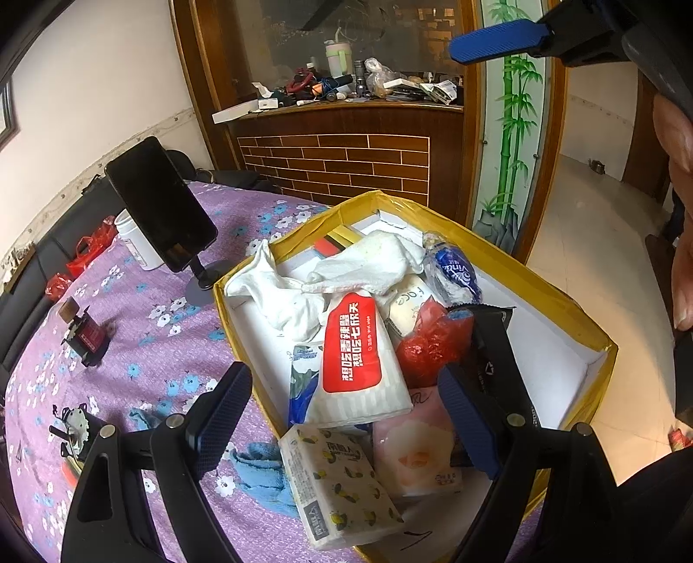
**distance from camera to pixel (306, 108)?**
777 millimeters

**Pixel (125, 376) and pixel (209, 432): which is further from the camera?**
Pixel (125, 376)

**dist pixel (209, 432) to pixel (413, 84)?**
924 millimeters

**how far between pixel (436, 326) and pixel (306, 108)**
931 millimeters

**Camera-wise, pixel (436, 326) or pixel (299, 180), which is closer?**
Pixel (436, 326)

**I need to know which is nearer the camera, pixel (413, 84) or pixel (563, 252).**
Pixel (413, 84)

